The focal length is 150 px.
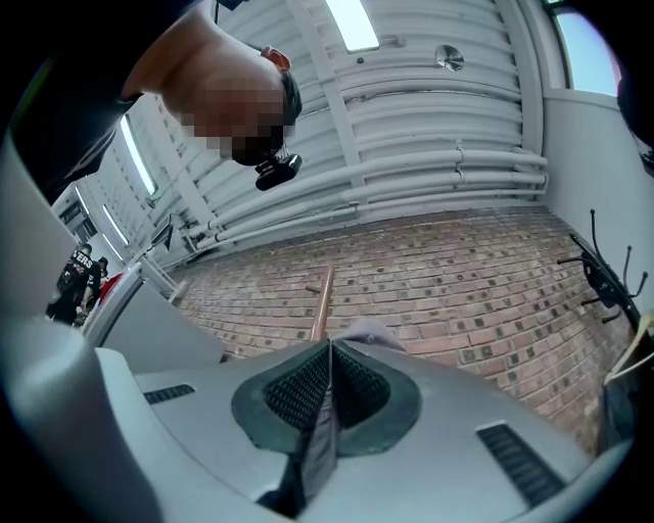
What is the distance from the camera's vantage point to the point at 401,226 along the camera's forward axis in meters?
1.09

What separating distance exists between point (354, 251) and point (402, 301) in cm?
47.4

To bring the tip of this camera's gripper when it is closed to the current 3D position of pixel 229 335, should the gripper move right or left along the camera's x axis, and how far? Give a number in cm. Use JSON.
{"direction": "left", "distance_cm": 56.7}

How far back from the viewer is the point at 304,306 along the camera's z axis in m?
0.78

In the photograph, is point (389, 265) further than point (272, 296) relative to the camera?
No

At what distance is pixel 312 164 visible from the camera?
133.5 cm

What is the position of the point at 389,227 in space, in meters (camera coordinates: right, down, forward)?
(0.473, -0.263, 1.125)

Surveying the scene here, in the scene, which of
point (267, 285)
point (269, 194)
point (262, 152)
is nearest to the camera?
point (262, 152)

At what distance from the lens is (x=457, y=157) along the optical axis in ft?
2.55

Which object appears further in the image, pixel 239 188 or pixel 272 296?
pixel 239 188

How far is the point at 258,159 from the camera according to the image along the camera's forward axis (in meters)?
0.22

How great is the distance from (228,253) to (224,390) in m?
2.06

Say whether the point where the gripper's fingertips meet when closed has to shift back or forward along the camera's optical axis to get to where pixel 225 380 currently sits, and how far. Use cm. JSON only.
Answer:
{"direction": "back", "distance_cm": 6.0}

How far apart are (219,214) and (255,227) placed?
98.6 cm

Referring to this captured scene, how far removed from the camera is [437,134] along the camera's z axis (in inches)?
38.17

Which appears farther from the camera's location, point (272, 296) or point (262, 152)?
point (272, 296)

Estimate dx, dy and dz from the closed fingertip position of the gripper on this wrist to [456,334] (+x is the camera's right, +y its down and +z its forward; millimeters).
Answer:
(488, 223, 343)

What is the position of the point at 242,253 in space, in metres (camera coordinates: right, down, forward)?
(-0.937, -0.083, 1.559)

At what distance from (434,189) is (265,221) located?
1.47 metres

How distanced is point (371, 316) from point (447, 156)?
117.3cm

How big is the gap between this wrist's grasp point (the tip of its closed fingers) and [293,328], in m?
0.67

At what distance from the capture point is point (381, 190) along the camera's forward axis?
40.52 inches

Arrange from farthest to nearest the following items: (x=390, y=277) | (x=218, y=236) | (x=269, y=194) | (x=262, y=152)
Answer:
(x=218, y=236) > (x=269, y=194) > (x=390, y=277) > (x=262, y=152)

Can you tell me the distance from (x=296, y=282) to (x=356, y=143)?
1.27 meters

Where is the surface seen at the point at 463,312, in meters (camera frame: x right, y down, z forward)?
(0.556, 0.209, 0.497)

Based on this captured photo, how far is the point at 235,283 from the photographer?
114.8 centimetres

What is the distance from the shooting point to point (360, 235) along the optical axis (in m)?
1.15
